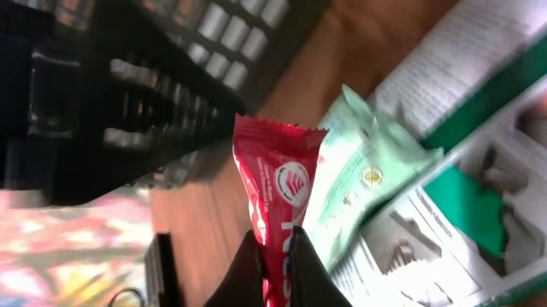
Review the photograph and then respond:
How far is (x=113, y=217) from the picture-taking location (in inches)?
34.71

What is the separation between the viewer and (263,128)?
0.096 metres

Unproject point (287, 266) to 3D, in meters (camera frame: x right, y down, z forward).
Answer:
(0.005, 0.033, 0.080)

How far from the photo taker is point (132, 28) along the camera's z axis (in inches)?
3.40

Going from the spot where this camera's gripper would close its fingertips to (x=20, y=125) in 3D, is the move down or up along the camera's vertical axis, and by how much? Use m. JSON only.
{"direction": "up", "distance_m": 0.043}

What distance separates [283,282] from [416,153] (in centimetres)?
10.9

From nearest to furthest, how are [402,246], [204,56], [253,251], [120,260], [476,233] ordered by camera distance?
[253,251] < [476,233] < [402,246] < [204,56] < [120,260]

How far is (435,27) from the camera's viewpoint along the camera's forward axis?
172 millimetres

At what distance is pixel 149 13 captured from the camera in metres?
0.209

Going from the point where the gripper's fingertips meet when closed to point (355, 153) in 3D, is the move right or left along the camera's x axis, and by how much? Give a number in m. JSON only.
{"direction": "right", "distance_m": 0.050}

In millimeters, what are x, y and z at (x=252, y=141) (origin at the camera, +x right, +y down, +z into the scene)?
(-6, -4, 93)

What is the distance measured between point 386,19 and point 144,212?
3.039ft

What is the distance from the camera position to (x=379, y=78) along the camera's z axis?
0.671 ft

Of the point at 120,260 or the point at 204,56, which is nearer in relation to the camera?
the point at 204,56

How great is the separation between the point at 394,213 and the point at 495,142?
6.0 cm

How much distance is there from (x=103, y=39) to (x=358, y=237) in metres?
0.163

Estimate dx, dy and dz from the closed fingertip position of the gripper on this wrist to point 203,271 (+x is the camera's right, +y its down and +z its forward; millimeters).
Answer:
(-83, 112, 245)

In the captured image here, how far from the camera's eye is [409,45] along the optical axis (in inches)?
7.55

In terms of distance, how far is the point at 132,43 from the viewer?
0.288 ft

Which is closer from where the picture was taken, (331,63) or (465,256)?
(465,256)

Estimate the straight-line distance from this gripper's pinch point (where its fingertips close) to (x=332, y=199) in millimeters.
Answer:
81

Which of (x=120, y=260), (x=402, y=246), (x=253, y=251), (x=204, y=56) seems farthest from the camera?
(x=120, y=260)

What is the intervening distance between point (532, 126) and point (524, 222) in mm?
41

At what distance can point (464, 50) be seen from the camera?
0.151m

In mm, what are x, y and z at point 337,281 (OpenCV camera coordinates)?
(43, 84, 178)

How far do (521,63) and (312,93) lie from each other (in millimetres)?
155
